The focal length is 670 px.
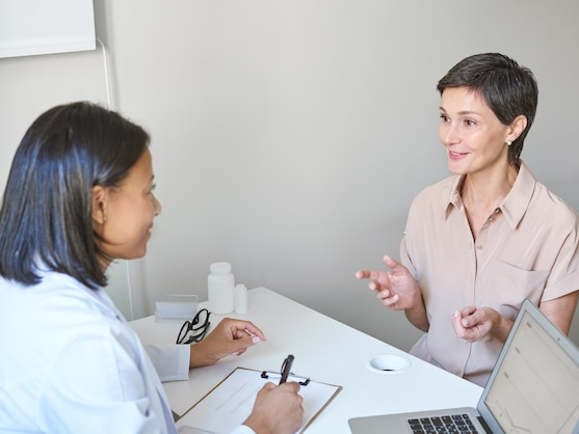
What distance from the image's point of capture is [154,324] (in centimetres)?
178

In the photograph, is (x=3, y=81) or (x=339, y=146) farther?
(x=339, y=146)

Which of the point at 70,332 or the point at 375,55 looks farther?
the point at 375,55

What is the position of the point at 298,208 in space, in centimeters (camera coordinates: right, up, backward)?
(3, 3, -225)

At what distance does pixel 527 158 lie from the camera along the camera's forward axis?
9.30 ft

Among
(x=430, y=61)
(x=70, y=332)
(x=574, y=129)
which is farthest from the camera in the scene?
(x=574, y=129)

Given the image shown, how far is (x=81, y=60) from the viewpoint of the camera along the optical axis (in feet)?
5.81

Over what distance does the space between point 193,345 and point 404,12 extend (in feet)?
4.69

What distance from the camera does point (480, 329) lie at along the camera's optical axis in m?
1.50

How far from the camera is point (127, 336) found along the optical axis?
0.98 metres

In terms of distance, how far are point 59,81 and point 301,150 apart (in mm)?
804

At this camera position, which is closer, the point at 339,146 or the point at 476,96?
the point at 476,96

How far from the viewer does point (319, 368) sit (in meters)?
1.50

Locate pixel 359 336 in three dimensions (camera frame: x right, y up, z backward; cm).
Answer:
(17, -30, -165)

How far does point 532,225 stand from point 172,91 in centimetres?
105

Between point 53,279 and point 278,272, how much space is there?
130cm

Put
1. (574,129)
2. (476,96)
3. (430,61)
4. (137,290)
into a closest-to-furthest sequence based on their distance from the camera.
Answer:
(476,96) → (137,290) → (430,61) → (574,129)

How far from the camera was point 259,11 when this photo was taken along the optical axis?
2041 millimetres

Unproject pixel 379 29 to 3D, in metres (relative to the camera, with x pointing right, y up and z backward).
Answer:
(0.31, 0.64, -2.29)

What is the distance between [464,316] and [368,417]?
35 cm

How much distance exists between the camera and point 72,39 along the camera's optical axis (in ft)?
5.60

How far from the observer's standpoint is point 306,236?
2.28 meters

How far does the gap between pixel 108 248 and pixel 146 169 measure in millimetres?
136
